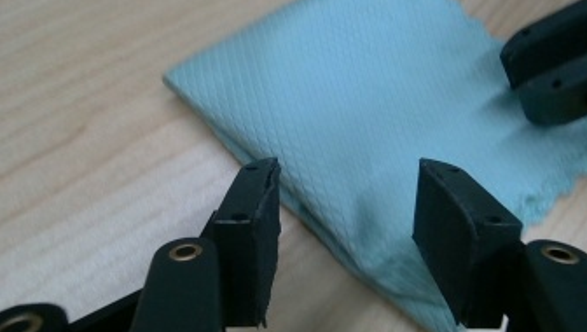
**Question:** The spot at pixel (215, 109) from the spot at pixel (566, 60), distance? Measure in cm.
**Answer:** Estimated: 13.1 cm.

**Question:** Say whether the spot at pixel (467, 271) sits closer to the lens than the spot at pixel (566, 60) does. (yes/no)
**Answer:** yes

**Question:** Distance between the spot at pixel (275, 317) and the spot at pixel (467, 271) please
Measure in cm.
**Answer:** I get 5.9 cm.

**Question:** Figure out whether the spot at pixel (215, 109) or the spot at pixel (275, 317) is nearer the camera.
**Answer:** It's the spot at pixel (275, 317).

